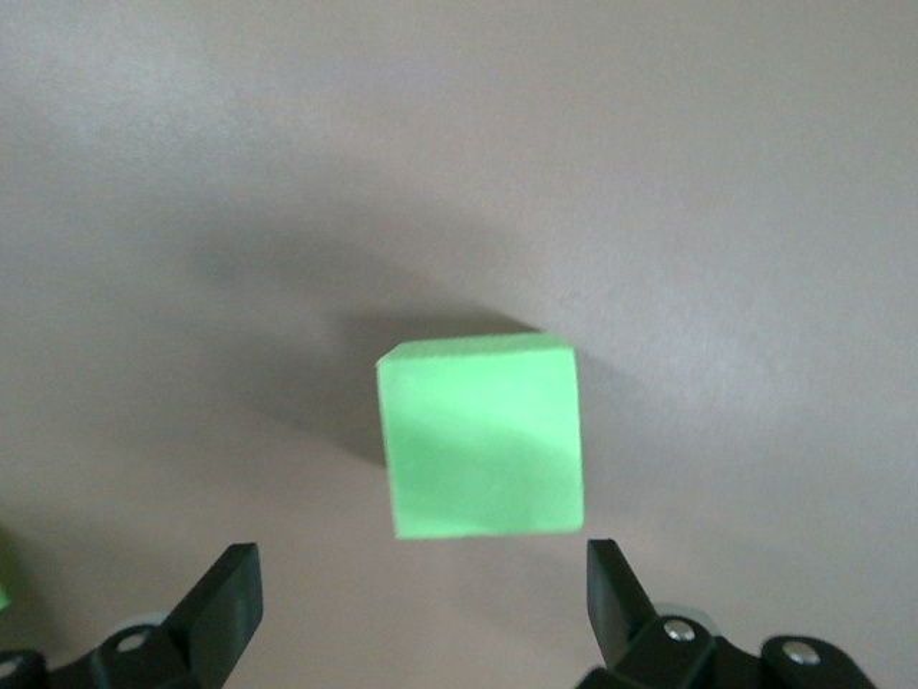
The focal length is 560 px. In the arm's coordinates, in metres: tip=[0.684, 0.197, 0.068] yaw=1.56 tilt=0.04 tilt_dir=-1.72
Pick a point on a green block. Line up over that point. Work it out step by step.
Green block: pixel (479, 412)
Spot straight below the gripper: (430, 527)
Offset right in the image ≈ 0.017 m
Offset up in the image ≈ 0.038 m
Image right, in the arm's axes = (cos(yaw), sin(yaw)) = (cos(1.56), sin(1.56)) = (0.011, 1.000)
Image up, in the arm's axes = (-sin(yaw), cos(yaw)) = (-1.000, 0.011)
Move = offset right × image right + offset up × image up = 0.017 × (0.011, 1.000) + 0.038 × (-1.000, 0.011) = (-0.038, 0.017) m
Goal = tip + move = (0.684, 0.197) + (-0.038, 0.017) = (0.646, 0.214) m
Length of the move = √((-0.038)² + 0.017²) = 0.042 m
Lined up already (within 0.02 m)? 0.042 ≥ 0.02, so no
